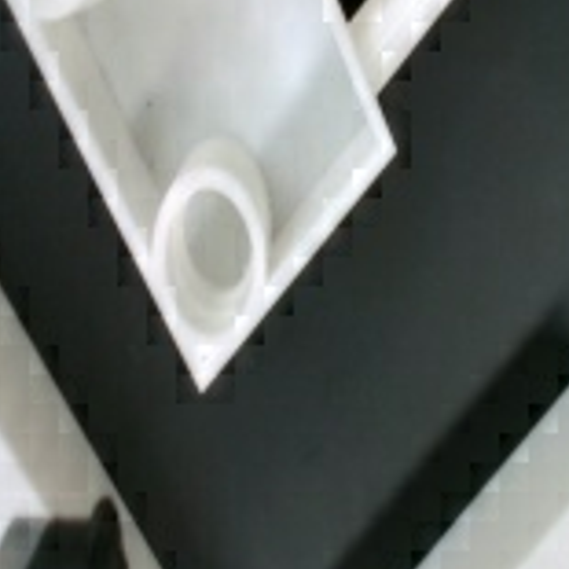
From where this photo was taken, how far away is the point at (31, 174) (inches)? Roughly is fine.
8 in from the camera.
From where this photo was taken, how far away is the point at (53, 482) (inches)? Roughly is fine.
7 in from the camera.
From where this photo was taken, how far away is the point at (354, 431) (inches)? Roughly is fine.
8 in from the camera.
From where this photo was taken, how far away is the point at (475, 214) (inches)? Roughly is fine.
8 in from the camera.
